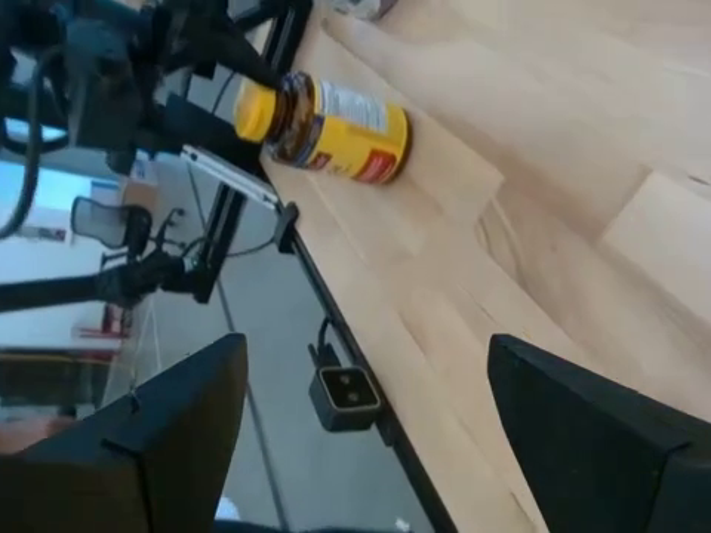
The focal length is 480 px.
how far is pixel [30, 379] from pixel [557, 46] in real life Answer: 590.3 centimetres.
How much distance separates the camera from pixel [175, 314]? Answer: 415.2 centimetres.
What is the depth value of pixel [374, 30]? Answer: 47.4 centimetres.
